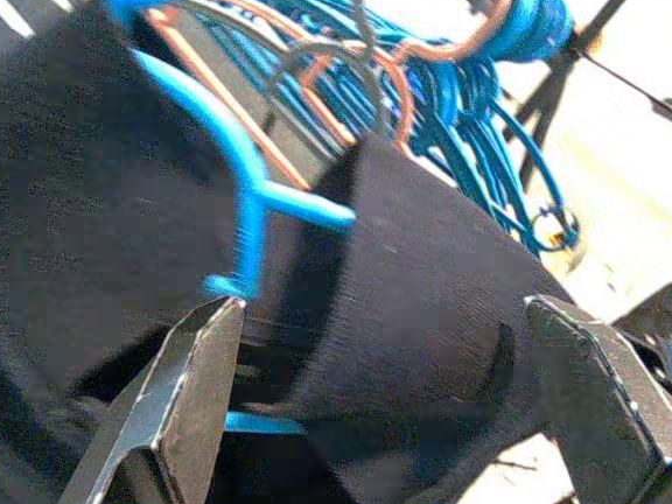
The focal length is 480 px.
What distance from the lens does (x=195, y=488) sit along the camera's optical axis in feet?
0.26

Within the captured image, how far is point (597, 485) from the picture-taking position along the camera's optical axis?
77mm

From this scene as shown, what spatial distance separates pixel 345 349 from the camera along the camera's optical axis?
10.0 cm

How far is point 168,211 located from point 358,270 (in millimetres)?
43

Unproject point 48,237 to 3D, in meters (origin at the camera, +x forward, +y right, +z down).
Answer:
(0.092, -0.055, -0.003)

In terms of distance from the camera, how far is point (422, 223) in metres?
0.12

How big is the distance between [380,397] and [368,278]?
1.11 inches

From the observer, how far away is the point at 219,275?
0.11m

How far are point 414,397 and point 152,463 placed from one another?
0.213 feet

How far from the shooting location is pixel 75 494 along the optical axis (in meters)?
0.06

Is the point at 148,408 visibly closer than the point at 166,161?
Yes

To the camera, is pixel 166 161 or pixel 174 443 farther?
pixel 166 161

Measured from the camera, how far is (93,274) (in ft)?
0.32

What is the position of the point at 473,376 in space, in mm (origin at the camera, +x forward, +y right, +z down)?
(119, 35, 32)

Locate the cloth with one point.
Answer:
(438, 288)

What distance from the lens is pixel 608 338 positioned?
0.08 m

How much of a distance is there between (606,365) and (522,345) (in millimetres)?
44
